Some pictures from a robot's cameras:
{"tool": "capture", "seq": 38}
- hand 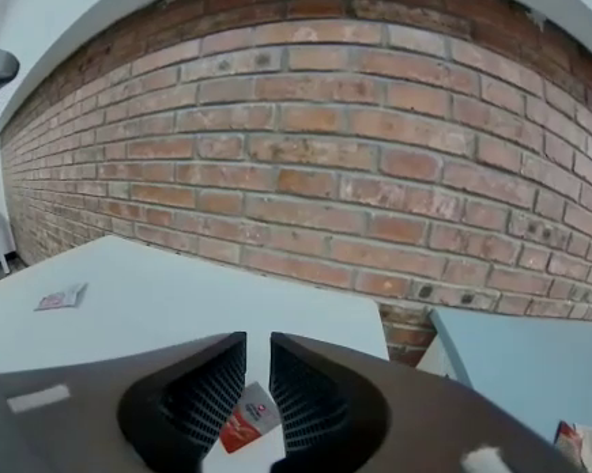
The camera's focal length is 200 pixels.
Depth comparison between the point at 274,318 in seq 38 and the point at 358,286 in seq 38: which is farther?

the point at 358,286 in seq 38

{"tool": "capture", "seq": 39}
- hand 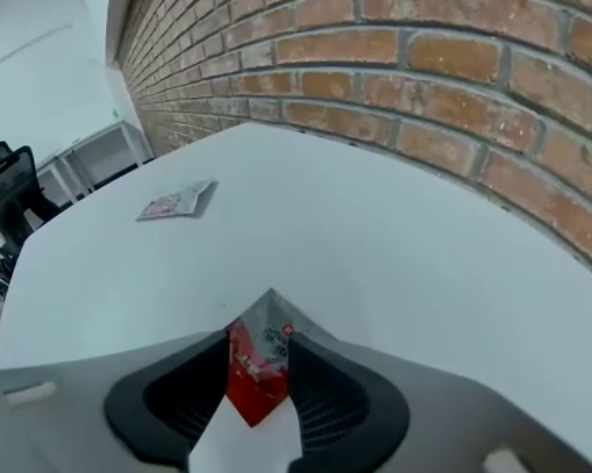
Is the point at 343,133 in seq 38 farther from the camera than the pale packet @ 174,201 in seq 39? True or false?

true

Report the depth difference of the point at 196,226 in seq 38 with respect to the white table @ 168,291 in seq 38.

10.2 cm

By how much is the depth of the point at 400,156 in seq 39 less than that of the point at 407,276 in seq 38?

9.6 cm

